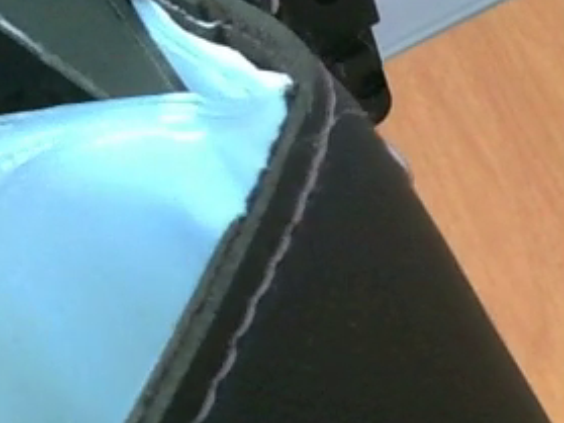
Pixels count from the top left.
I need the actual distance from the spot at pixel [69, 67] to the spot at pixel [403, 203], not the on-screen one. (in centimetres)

7.3

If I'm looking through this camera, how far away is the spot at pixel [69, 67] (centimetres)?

13.2

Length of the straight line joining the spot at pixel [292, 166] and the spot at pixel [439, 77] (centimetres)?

61.2

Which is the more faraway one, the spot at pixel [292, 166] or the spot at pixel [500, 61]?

spot at pixel [500, 61]

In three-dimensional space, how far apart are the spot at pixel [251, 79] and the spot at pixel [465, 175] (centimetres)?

51.9

